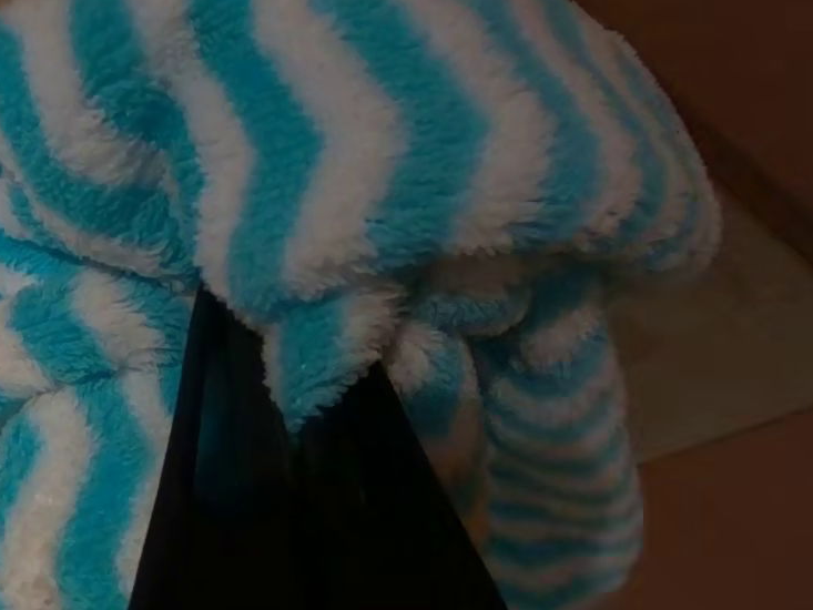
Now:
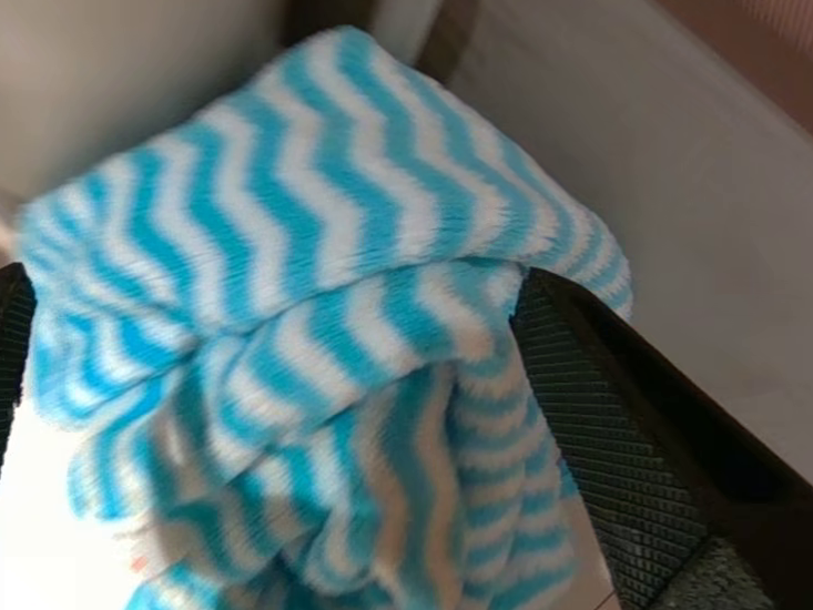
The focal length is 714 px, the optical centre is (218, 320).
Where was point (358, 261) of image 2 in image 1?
[372, 215]
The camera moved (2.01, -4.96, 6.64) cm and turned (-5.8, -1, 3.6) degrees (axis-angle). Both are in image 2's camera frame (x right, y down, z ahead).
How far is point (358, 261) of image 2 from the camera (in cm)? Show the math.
In image 1: (372, 215)
Lens distortion: small
With the camera's turn undone = (372, 215) rotated by (5.8, 1, -3.6) degrees = (379, 129)
Shift in y = 129 - 261 = -132 px
Pixels from centre = 129 - 320 = -191 px
Depth = (focal length · move down - pixels from centre · move ahead) / shift = (714 · (-4.96) - (-191) · 6.64) / (-132) = (-3541.44 - (-1268.24)) / (-132) = -2273.2 / (-132) = 17.2 cm
